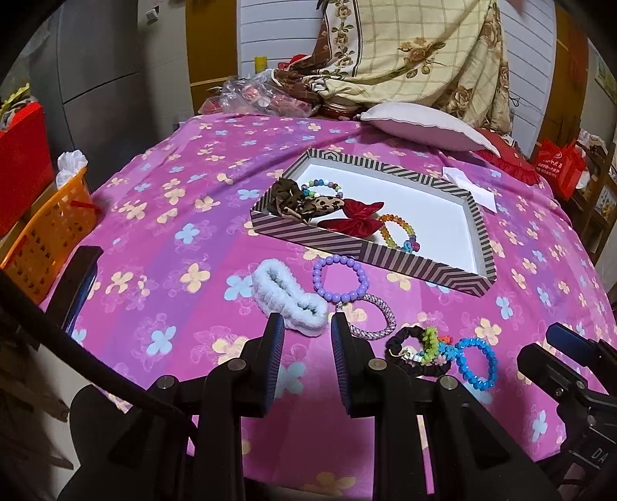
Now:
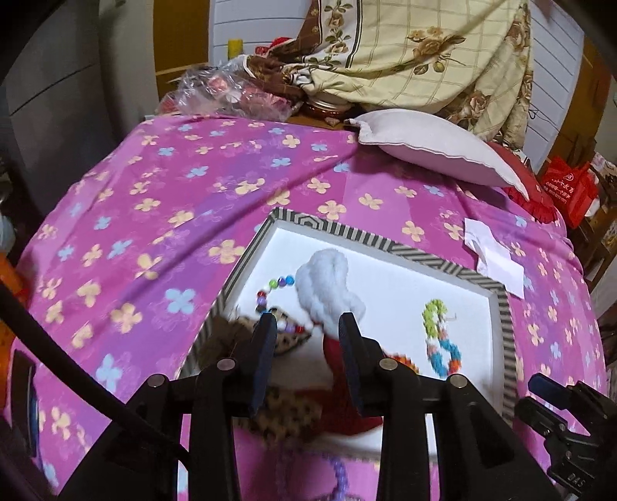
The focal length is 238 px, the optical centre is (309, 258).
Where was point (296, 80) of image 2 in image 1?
[314, 88]
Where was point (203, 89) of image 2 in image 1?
[240, 94]
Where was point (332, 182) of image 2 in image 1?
[345, 147]
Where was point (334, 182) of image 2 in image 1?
[346, 147]
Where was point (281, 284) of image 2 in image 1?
[316, 184]
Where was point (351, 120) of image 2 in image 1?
[358, 115]
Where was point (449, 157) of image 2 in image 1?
[426, 126]
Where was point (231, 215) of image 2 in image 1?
[280, 156]
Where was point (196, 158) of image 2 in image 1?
[246, 136]
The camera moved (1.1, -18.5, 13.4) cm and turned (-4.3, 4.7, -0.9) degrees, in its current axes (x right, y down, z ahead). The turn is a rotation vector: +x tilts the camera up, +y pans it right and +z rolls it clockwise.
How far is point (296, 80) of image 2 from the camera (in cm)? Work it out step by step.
Same point in image 1: (314, 88)
Lens distortion: too large to triangulate
Depth ≈ 59.1 cm
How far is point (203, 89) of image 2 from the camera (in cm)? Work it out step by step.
Same point in image 1: (240, 94)
Lens distortion: too large to triangulate
Depth ≈ 54.2 cm
